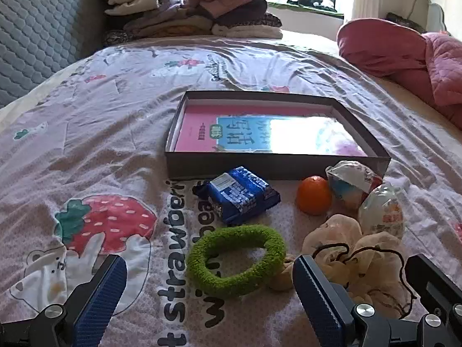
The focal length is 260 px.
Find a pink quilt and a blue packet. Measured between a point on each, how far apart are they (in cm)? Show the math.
Pink quilt: pixel (406, 59), depth ≈ 64.9 cm
Blue packet: pixel (237, 194), depth ≈ 24.5 cm
Gap in the image plane ≈ 84.5 cm
Depth gap = 64.9 - 24.5 = 40.4 cm
Straight-line distance = sqrt(gap in the image plane^2 + depth gap^2) = sqrt(84.5^2 + 40.4^2) = 93.7 cm
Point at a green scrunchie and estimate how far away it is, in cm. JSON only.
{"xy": [237, 237], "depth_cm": 21.5}
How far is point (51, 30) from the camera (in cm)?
73.1
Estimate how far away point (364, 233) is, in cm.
19.6
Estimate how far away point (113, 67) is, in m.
0.69
